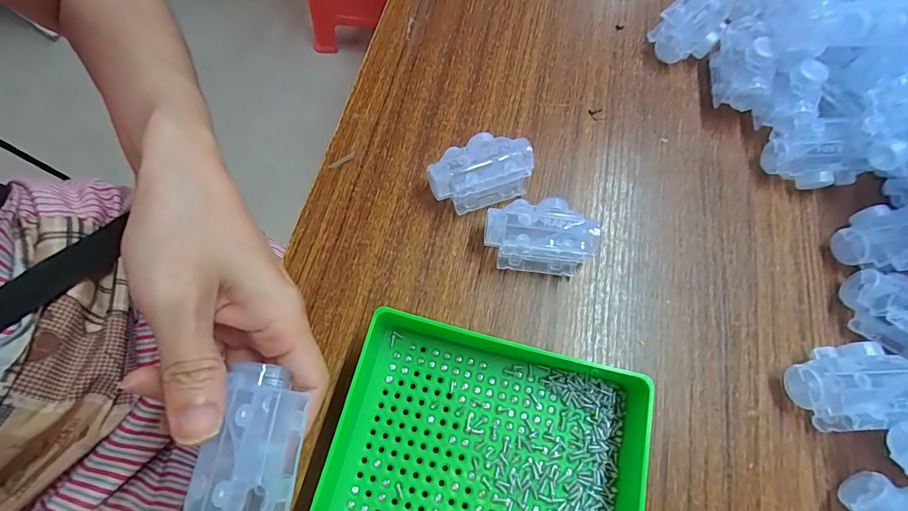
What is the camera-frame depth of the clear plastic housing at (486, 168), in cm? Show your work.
Opposite edges: (428, 185), (533, 151)
Physical size across the view ≈ 7.4 cm
Apparent size = √((533 − 428)² + (185 − 151)²) = 110 px
Focal length ≈ 410 px
Distance = focal length × physical size ÷ apparent size = 410 × 7.4 ÷ 110 = 27.6 cm
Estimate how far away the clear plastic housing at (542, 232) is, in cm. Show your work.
Opposite edges: (484, 227), (600, 241)
Physical size across the view ≈ 7.5 cm
Apparent size = √((600 − 484)² + (241 − 227)²) = 117 px
Distance = focal length × physical size ÷ apparent size = 410 × 7.5 ÷ 117 = 26.3 cm
